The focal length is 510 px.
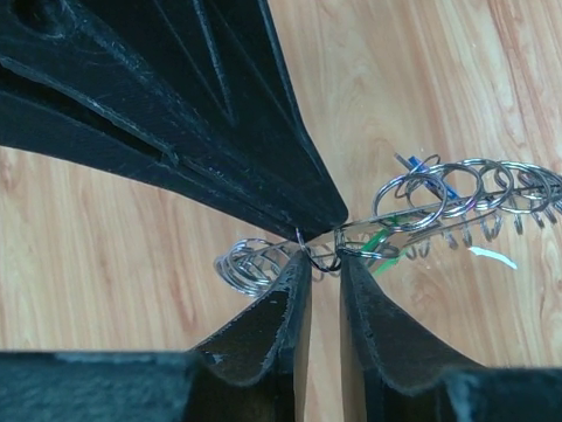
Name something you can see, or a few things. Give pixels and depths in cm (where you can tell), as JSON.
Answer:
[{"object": "green key", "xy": [377, 240], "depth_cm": 14.3}, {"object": "blue key", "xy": [449, 192]}]

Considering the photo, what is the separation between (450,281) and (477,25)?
0.177m

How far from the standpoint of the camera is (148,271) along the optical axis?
1.489 ft

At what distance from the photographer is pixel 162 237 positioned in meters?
0.449

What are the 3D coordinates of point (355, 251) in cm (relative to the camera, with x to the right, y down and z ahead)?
(2.2, 1.2, 14.5)

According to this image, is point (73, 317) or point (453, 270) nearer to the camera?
point (453, 270)

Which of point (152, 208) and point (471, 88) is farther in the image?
point (152, 208)

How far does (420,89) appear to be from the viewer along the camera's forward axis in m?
0.351

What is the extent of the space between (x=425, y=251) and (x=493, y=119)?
0.100 m

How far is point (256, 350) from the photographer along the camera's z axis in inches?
3.17

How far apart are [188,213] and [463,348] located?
0.244 metres

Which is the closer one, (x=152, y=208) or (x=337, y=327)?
(x=337, y=327)

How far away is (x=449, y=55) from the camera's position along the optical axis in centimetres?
34.2

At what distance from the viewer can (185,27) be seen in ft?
0.394

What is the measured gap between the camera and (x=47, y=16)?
0.092m

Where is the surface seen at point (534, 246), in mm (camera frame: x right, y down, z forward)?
(164, 23, 312)

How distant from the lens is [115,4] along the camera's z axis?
0.369 feet

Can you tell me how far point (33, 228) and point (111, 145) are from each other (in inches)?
18.16
